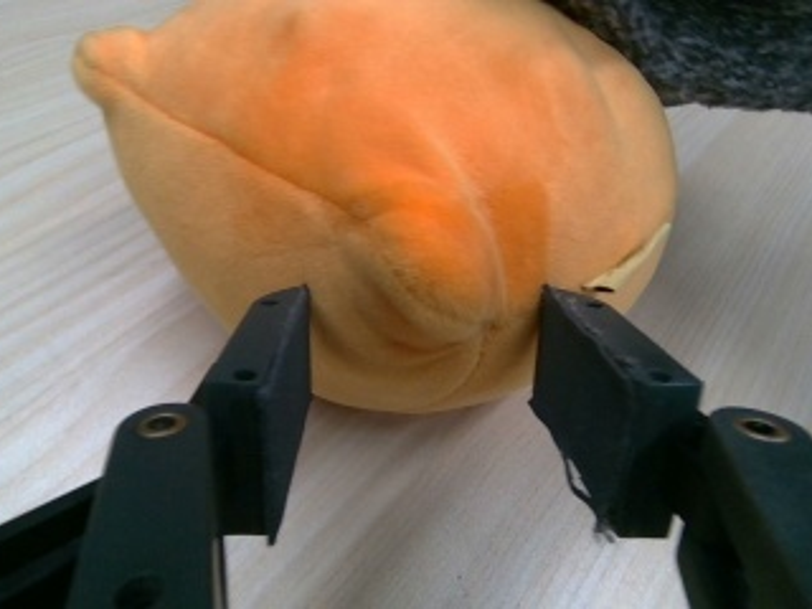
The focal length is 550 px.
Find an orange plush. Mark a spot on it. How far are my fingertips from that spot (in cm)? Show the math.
Where the fingertips would meet: pixel (425, 341), depth ~ 11.4 cm
Orange plush: pixel (402, 156), depth ~ 10.3 cm
Forward = object depth - fingertip depth = 10.3 - 11.4 = -1.1 cm
Right of the fingertips ~ -0.5 cm
Down from the fingertips ~ -3.5 cm
Straight-line distance = sqrt(forward**2 + right**2 + down**2) = sqrt((-1.1)**2 + (-0.5)**2 + (-3.5)**2) = 3.7 cm
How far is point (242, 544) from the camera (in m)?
0.13
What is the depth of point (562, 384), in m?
0.09
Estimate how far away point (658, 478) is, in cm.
7.5
